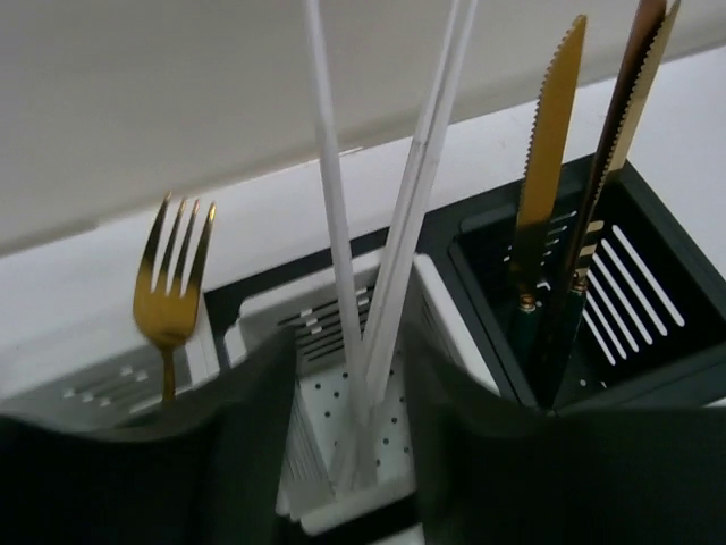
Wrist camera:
How far ahead of your fingertips is the black slotted holder at (669, 308), counting only the way the gripper faces? In mm, please.
=> Roughly 23 millimeters.
Does the hand's line of travel pass the white perforated holder at (448, 312) at a distance of 20 millimeters or less? Answer yes or no.
=> No.
L/R offset to the pale holder at (103, 387) from the tips? In mm, please.
=> 105 millimeters to the left.
Distance the end effector must still advance to come level with the white perforated holder at (448, 312)? In mm, please.
=> Roughly 15 millimeters.
Tell me whether the black slotted holder at (669, 308) is left or right of the end effector.
=> Right.
depth of the gold fork at (167, 313)
In mm, please.
=> Roughly 162 millimeters.
